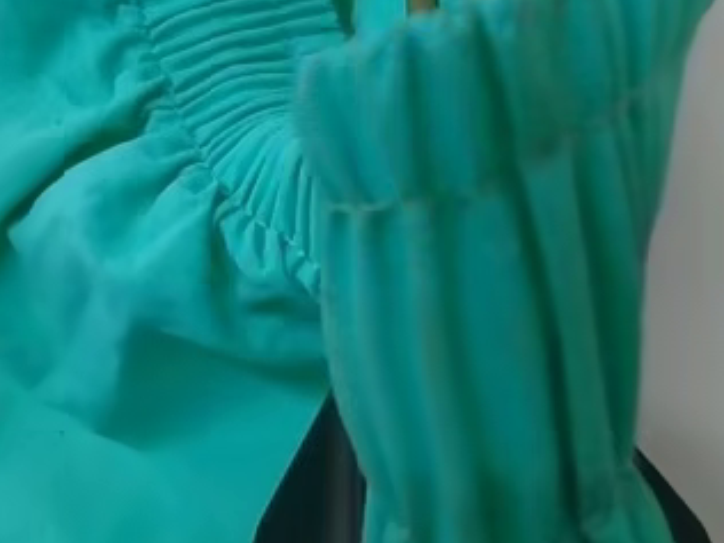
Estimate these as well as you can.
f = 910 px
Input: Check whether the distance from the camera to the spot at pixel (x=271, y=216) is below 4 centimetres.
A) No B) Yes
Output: A
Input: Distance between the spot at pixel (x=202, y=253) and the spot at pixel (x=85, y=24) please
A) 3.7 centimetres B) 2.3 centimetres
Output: A
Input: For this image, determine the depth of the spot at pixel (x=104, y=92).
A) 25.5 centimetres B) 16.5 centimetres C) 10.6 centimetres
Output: C
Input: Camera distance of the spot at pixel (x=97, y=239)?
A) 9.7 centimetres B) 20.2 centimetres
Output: A
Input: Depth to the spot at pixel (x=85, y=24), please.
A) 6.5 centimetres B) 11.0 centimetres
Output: B
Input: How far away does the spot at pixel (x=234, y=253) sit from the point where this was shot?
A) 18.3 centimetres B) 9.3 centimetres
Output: B
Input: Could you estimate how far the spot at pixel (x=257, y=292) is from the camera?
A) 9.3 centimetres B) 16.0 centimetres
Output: A
